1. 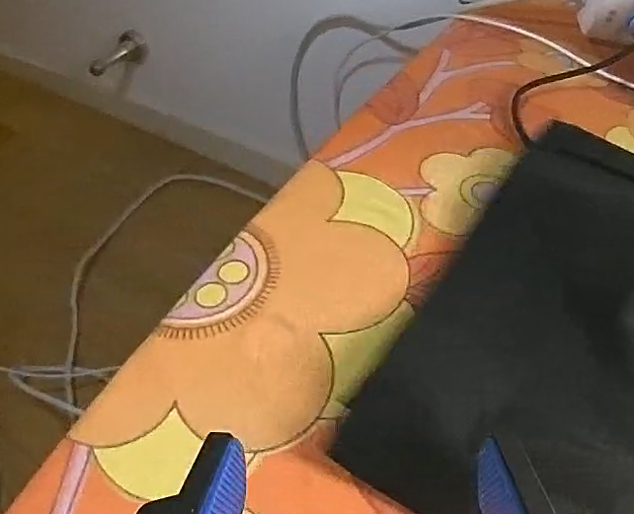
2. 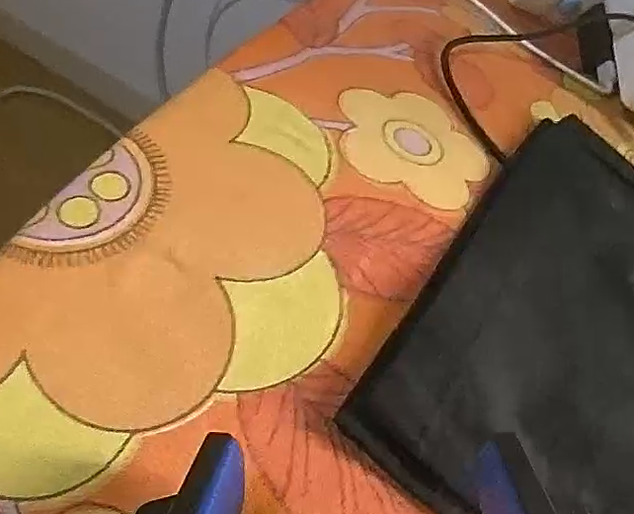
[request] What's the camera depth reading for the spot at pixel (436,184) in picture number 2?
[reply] Judging by eye, the spot at pixel (436,184) in picture number 2 is 21.5 centimetres from the camera.
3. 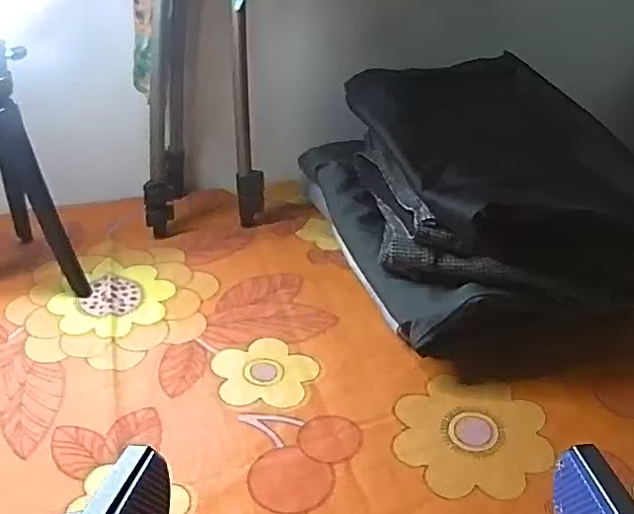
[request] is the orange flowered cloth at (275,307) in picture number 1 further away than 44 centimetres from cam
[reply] No.
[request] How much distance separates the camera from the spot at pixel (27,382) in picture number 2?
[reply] The camera is separated from the spot at pixel (27,382) in picture number 2 by 12.5 centimetres.
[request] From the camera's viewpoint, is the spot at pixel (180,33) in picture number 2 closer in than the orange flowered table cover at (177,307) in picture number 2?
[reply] No.
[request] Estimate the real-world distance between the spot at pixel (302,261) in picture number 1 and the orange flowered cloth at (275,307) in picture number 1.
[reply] The orange flowered cloth at (275,307) in picture number 1 lies at a distance from the spot at pixel (302,261) in picture number 1 of about 2.3 centimetres.
